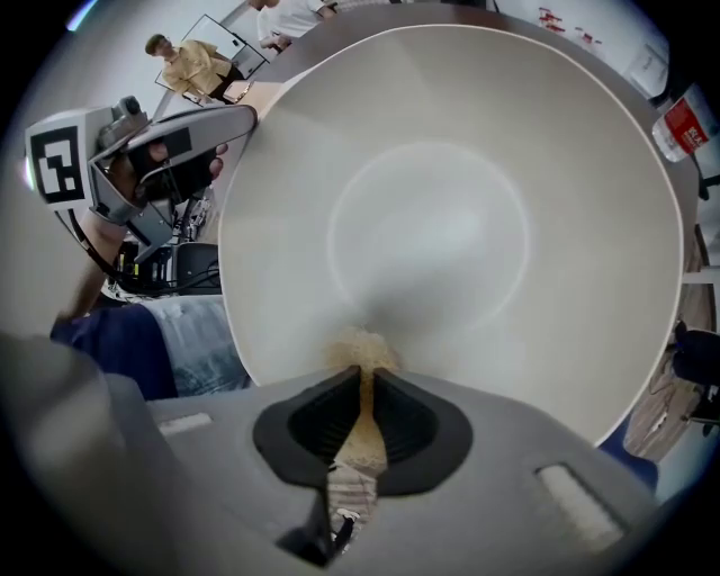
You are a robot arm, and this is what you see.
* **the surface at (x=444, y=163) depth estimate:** 13.0 centimetres
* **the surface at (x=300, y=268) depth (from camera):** 17.0 centimetres
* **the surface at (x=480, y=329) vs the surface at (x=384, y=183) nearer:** The surface at (x=480, y=329)
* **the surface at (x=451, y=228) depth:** 13.4 centimetres
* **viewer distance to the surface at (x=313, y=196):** 16.6 centimetres
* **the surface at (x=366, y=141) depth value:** 14.7 centimetres
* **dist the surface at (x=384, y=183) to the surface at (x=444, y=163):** 6.2 centimetres
